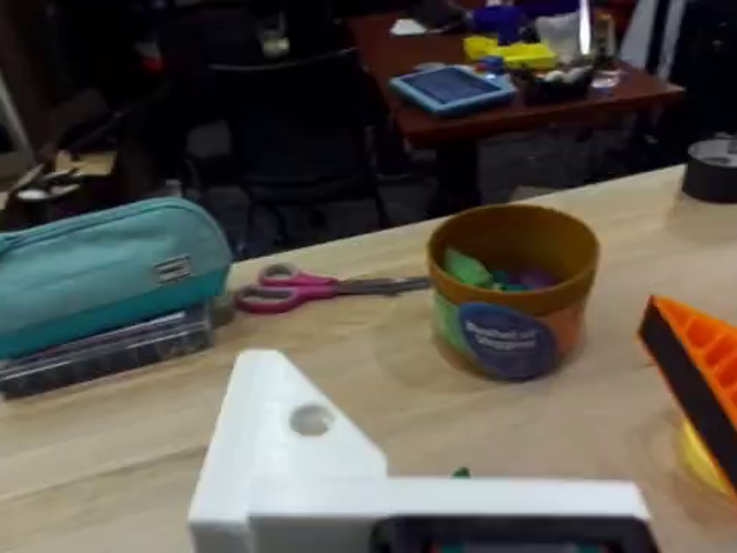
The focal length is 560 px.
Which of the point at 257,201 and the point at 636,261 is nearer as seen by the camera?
the point at 636,261

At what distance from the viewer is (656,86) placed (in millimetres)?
1363

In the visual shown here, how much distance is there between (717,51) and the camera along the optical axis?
6.758ft

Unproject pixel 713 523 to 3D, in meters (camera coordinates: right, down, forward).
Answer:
(0.214, 0.153, 0.339)

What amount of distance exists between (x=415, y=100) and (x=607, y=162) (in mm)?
1808

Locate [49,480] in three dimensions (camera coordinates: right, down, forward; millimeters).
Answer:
(-243, 156, 432)

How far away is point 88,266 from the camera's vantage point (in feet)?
1.643

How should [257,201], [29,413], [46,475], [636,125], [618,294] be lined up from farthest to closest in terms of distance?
1. [636,125]
2. [257,201]
3. [618,294]
4. [29,413]
5. [46,475]

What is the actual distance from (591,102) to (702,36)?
1.206 m

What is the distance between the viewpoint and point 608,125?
10.866 ft

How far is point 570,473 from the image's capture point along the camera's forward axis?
381mm

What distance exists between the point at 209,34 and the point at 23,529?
247.2cm

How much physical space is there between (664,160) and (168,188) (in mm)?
2536

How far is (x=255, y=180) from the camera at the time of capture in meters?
1.912

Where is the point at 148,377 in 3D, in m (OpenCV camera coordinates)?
(-0.202, 0.092, 0.518)

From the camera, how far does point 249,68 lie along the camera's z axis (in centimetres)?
168.0

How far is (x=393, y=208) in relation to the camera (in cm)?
260.0

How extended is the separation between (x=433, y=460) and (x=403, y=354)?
119mm

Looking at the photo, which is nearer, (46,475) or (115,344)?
(46,475)

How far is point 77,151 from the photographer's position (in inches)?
120.11

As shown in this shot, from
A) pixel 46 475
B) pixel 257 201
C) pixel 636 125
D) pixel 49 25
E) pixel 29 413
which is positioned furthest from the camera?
pixel 49 25

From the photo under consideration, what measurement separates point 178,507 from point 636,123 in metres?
2.953
